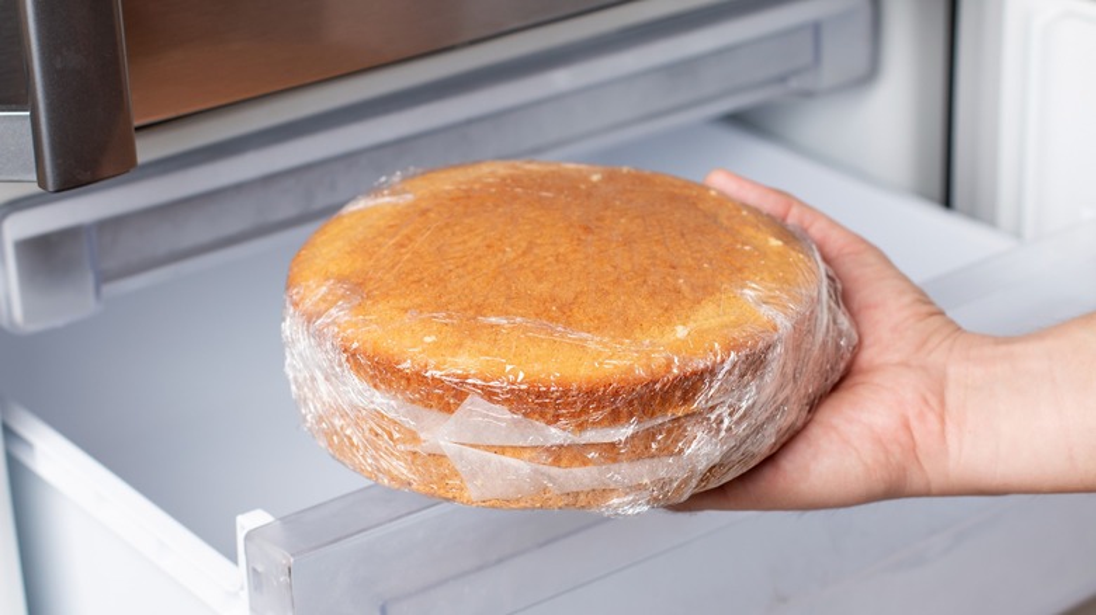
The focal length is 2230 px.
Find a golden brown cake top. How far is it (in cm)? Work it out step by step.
Position in the image: (550, 275)
Edges: (288, 280), (819, 275)
Size in pixels = sqrt((819 - 288)^2 + (280 - 275)^2) = 531 px
Actual size: about 19.0 cm
Depth = focal length * actual size / size in pixels = 2230 * 19.0 / 531 = 79.8 cm
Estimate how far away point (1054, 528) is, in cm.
95.9
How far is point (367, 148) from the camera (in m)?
0.988
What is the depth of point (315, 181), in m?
0.976
